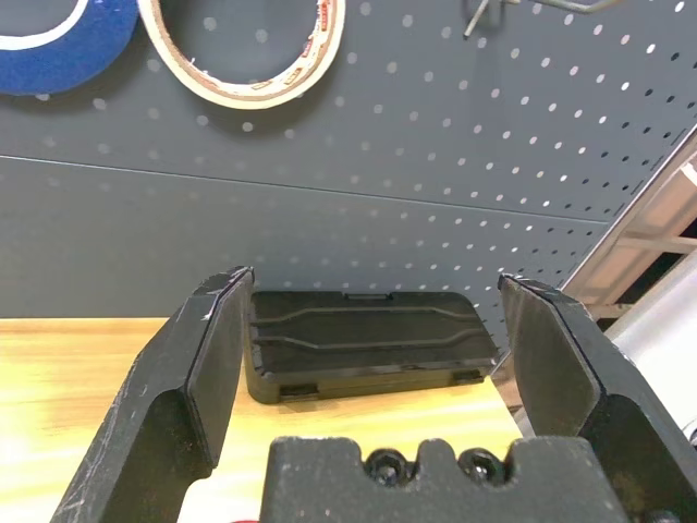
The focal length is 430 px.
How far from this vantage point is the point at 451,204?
13.21 inches

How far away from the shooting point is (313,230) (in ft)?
1.026

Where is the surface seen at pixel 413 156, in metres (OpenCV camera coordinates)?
(0.051, -0.074, 0.296)

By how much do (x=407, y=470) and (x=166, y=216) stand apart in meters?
0.251

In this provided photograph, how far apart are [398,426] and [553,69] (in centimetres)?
26.5

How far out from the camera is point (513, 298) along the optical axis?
0.120 meters

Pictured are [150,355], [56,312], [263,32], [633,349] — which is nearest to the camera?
[150,355]

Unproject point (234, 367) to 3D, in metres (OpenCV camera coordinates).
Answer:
(-0.026, 0.025, 0.106)

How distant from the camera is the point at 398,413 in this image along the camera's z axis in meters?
0.314

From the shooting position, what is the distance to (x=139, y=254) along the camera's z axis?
28.6 cm

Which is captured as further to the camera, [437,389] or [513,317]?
[437,389]

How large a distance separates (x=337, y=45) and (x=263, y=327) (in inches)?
7.30

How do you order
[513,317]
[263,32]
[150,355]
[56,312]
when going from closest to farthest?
[150,355]
[513,317]
[263,32]
[56,312]

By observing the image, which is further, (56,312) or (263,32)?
(56,312)

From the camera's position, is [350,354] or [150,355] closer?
[150,355]

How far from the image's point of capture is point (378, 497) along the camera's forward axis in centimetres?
5.6

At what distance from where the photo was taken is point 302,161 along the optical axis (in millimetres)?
275

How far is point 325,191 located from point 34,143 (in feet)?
0.545

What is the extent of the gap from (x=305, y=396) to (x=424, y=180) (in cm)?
17.4

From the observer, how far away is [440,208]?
0.334 meters

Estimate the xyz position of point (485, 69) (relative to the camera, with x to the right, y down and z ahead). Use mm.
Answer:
(92, -123, 268)

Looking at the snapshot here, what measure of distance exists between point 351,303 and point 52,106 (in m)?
0.228

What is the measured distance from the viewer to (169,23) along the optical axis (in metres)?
0.201
